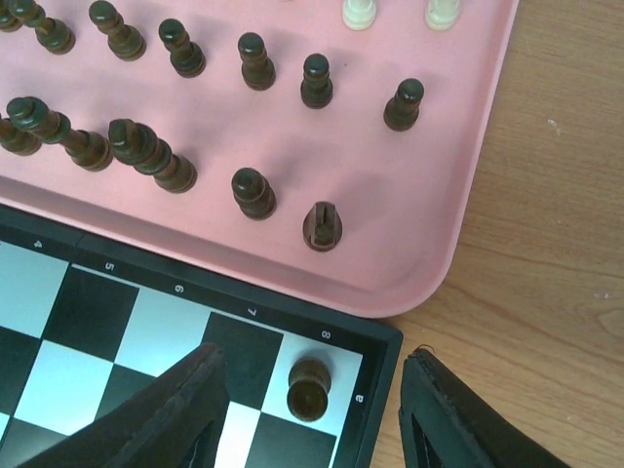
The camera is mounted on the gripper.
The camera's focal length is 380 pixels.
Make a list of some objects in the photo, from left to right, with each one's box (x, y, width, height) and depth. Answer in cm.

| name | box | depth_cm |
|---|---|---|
| pink tray | [0, 0, 519, 317] | 17.8 |
| black and white chessboard | [0, 206, 402, 262] | 15.7 |
| brown chess pawn | [0, 116, 42, 40] | 17.1 |
| brown chess pawn | [7, 97, 105, 75] | 16.8 |
| brown chess pawn | [9, 0, 66, 55] | 17.8 |
| brown chess pawn | [89, 0, 57, 61] | 17.6 |
| brown chess pawn | [108, 119, 89, 74] | 13.0 |
| brown chess pawn | [159, 19, 47, 59] | 17.4 |
| brown chess pawn | [231, 168, 46, 52] | 14.1 |
| brown chess pawn | [238, 32, 38, 59] | 17.2 |
| brown chess pawn | [300, 54, 33, 55] | 16.6 |
| brown chess pawn | [383, 78, 41, 54] | 16.3 |

